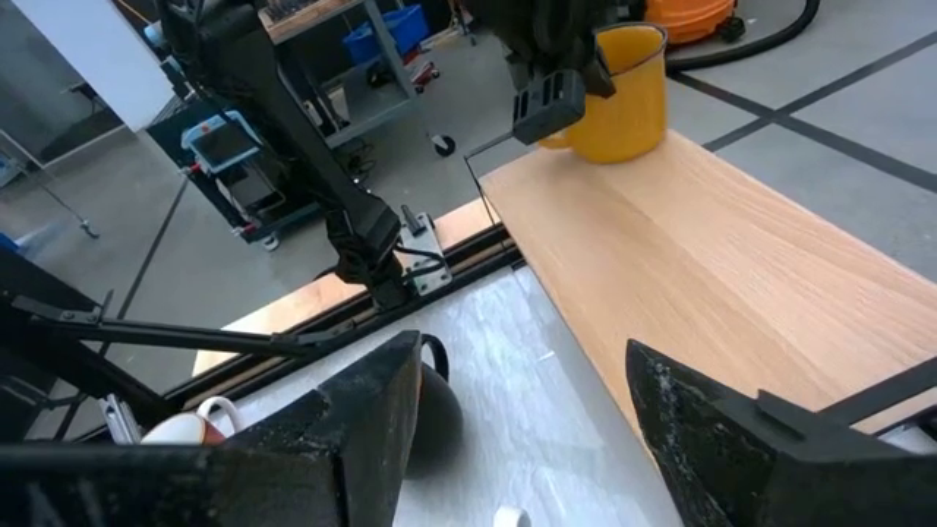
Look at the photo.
How far to the side of the end effector does the yellow mug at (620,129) lie?
12.9 cm right
The yellow mug — depth?
44.4 cm
how far up or down should you move the gripper, in its own frame, to line up on the yellow mug?
2.0 cm up
